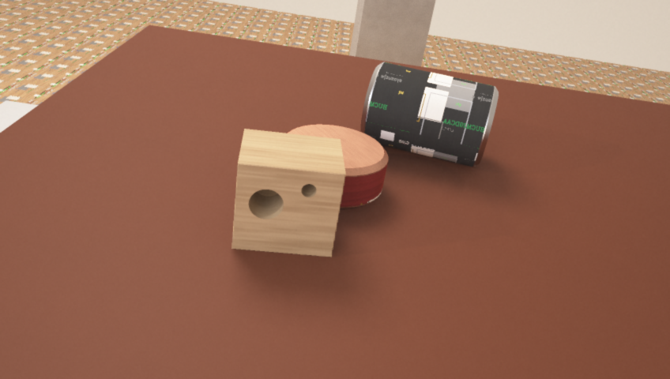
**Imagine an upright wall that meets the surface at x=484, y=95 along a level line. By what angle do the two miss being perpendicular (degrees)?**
24 deg

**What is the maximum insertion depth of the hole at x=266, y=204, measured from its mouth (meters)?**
0.029 metres

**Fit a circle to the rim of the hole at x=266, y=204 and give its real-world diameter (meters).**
0.021 metres

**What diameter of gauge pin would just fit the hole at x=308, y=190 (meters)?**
0.009 metres

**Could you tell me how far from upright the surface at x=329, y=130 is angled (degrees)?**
90 deg

